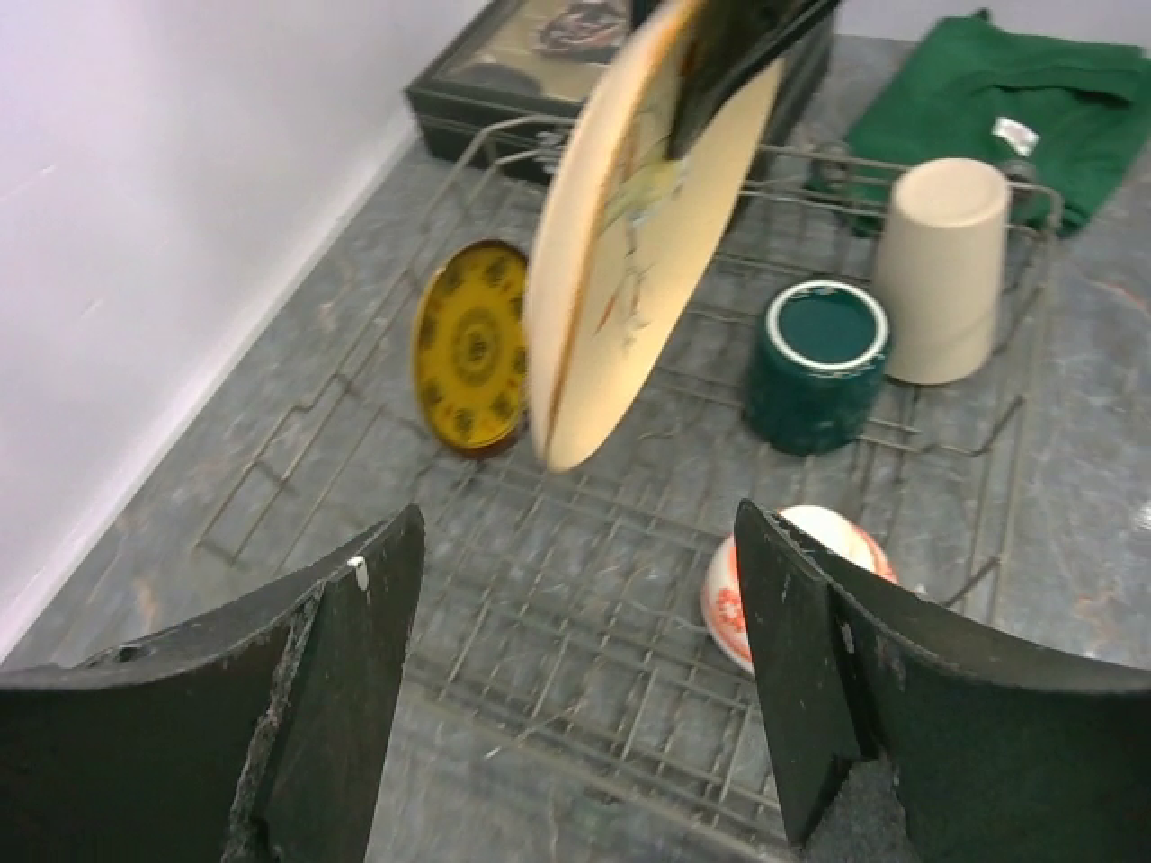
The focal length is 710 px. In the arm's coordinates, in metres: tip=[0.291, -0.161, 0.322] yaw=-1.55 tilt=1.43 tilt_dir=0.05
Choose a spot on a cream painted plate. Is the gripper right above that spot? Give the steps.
Cream painted plate: pixel (633, 220)
Spot straight below the gripper: (697, 740)
Error right in the image ≈ 0.007 m (measured in the arm's xy plane; from this camera angle, the point appears left of the landing spot)
Error up in the image ≈ 0.172 m
Image right, in the arm's axes = (cos(yaw), sin(yaw)) = (cos(-1.55), sin(-1.55)) = (0.021, -1.000)
Image up, in the arm's axes = (-sin(yaw), cos(yaw)) = (1.000, 0.021)
Move = error right × image right + error up × image up = 0.007 × (0.021, -1.000) + 0.172 × (1.000, 0.021) = (0.172, -0.003) m
New position = tip + move = (0.291, -0.161) + (0.172, -0.003) = (0.463, -0.164) m
Length of the move = √(0.172² + (-0.003)²) = 0.172 m
Lined up (within 0.02 m)? 0.172 ≥ 0.02, so no
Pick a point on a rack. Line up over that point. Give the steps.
Rack: pixel (562, 637)
Spot straight below the gripper: (697, 740)
Error right in the image ≈ -0.081 m
Error up in the image ≈ 0.064 m
Image right, in the arm's axes = (cos(yaw), sin(yaw)) = (cos(-1.55), sin(-1.55)) = (0.021, -1.000)
Image up, in the arm's axes = (-sin(yaw), cos(yaw)) = (1.000, 0.021)
Move = error right × image right + error up × image up = -0.081 × (0.021, -1.000) + 0.064 × (1.000, 0.021) = (0.062, 0.082) m
New position = tip + move = (0.291, -0.161) + (0.062, 0.082) = (0.353, -0.079) m
Length of the move = √(0.062² + 0.082²) = 0.103 m
Lined up before moving (within 0.02 m)? 0.103 ≥ 0.02, so no
